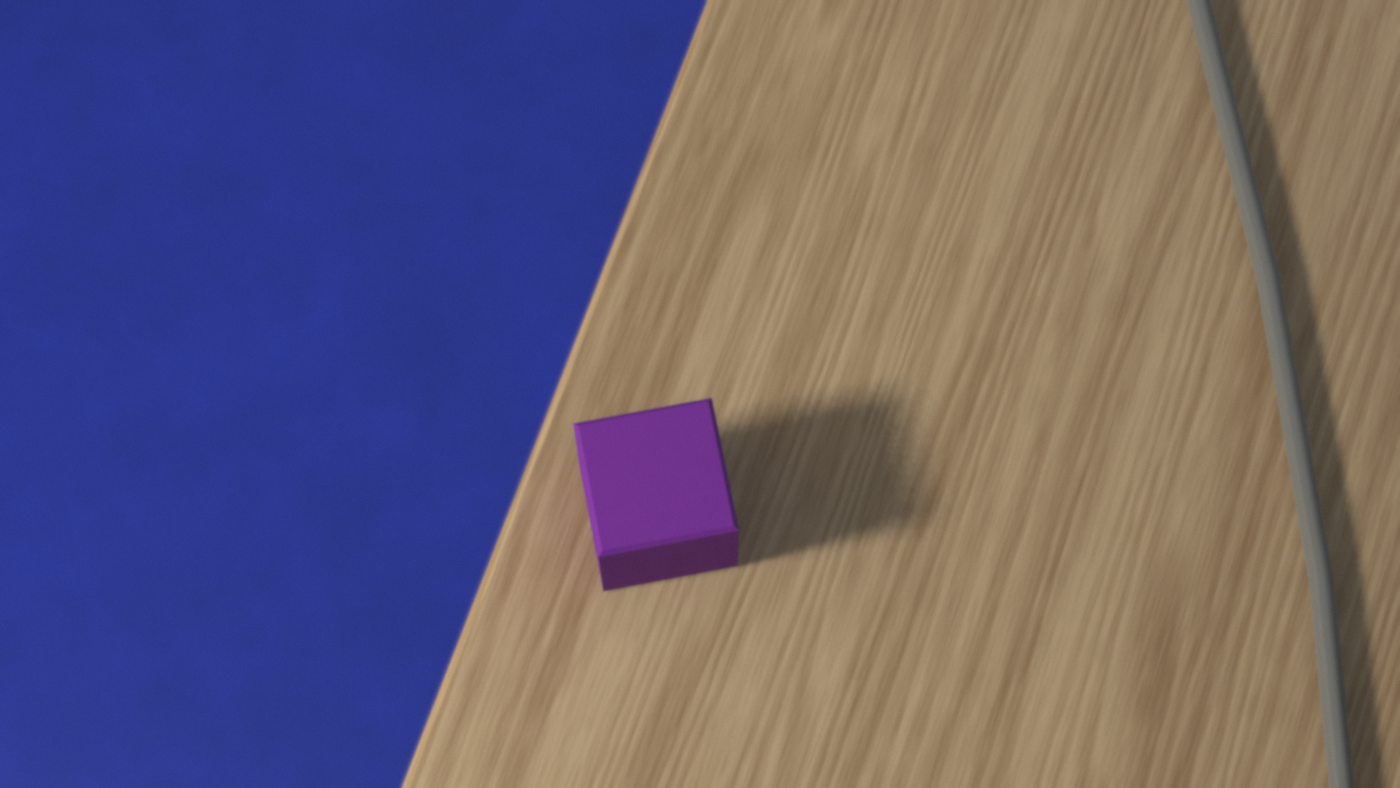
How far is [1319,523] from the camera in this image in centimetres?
64.3

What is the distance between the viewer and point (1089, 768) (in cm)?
63.1

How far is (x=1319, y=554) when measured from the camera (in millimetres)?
640

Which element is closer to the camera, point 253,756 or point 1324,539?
point 1324,539

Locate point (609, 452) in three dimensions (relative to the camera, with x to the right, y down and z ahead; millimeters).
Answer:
(-19, 13, 622)

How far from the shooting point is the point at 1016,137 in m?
0.679

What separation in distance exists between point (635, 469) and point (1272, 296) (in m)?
0.154

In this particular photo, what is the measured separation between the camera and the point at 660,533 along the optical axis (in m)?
0.616

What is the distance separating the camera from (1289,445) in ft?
2.131

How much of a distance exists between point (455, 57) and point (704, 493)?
1050 millimetres

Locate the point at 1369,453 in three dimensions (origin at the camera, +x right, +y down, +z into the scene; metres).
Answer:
(0.151, 0.013, 0.654)

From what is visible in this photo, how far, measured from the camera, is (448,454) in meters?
1.562

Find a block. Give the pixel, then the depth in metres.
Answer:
(657, 494), 0.619 metres

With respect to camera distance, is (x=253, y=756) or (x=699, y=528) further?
(x=253, y=756)

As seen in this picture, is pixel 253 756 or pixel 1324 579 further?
pixel 253 756

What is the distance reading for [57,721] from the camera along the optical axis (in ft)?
4.973

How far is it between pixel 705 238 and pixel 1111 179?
0.314 ft

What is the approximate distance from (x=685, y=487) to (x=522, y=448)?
3.111 ft
